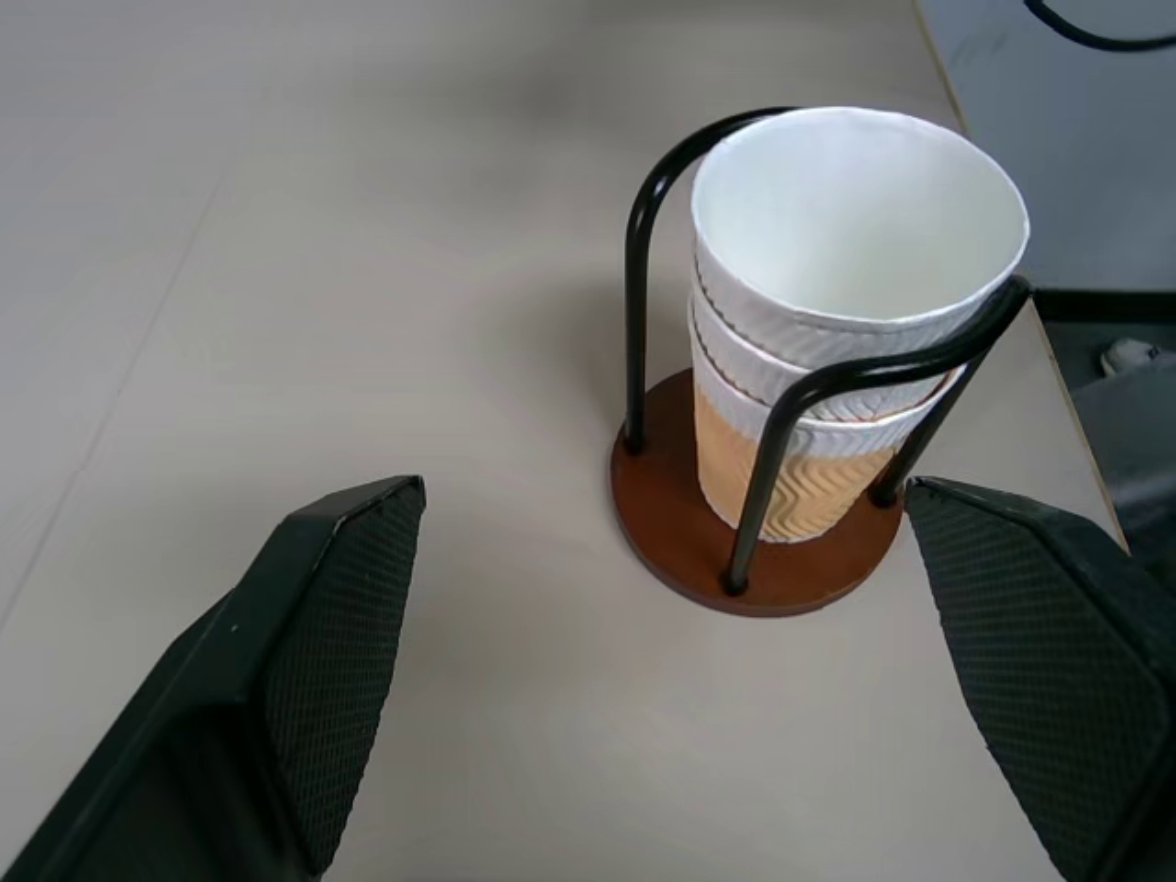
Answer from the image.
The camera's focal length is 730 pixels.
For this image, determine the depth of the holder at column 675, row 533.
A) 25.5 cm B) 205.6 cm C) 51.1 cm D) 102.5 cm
A
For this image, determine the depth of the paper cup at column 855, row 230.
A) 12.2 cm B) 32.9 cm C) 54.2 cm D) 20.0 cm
D
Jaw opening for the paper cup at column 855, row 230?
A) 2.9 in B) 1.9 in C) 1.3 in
A
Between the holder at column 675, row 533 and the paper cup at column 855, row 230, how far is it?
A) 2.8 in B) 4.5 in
B
